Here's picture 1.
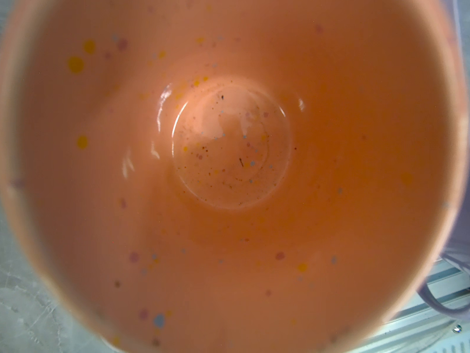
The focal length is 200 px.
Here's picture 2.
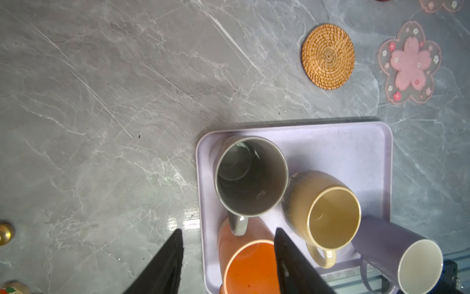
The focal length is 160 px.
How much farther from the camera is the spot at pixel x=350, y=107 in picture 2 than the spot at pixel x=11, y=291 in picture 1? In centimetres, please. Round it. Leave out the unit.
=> 12
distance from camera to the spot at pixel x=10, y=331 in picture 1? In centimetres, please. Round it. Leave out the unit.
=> 20
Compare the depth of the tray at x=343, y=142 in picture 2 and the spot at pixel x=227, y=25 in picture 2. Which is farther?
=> tray at x=343, y=142 in picture 2
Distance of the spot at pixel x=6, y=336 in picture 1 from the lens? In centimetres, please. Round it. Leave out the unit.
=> 20
